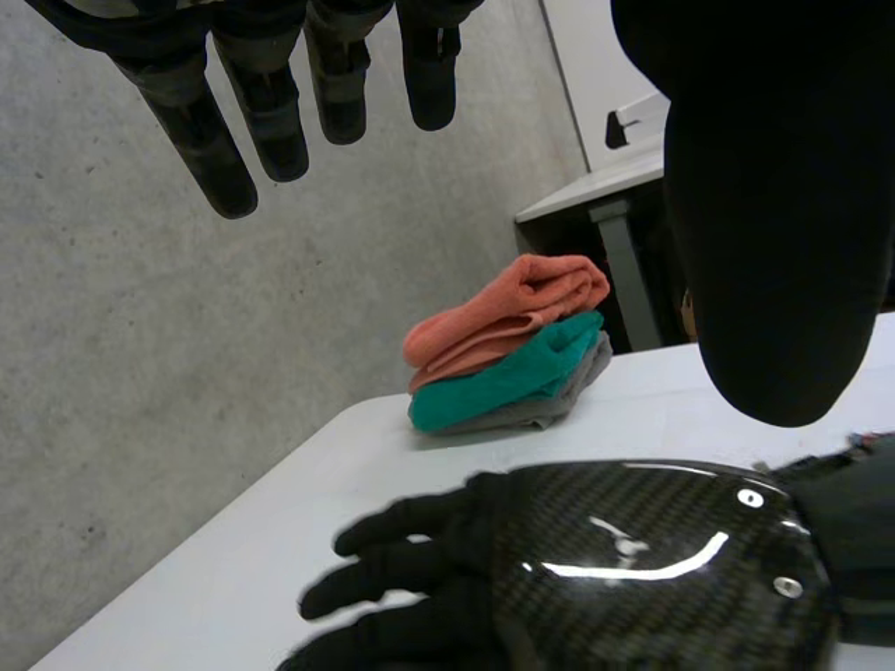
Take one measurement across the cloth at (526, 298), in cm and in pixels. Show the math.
True size ≈ 24.4 cm
Edge pixels: (407, 362), (592, 264)
Apparent size = √((592 - 407)² + (362 - 264)²) = 209 px
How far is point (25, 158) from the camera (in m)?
0.587
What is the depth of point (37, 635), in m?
0.523
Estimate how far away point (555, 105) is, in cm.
237.7
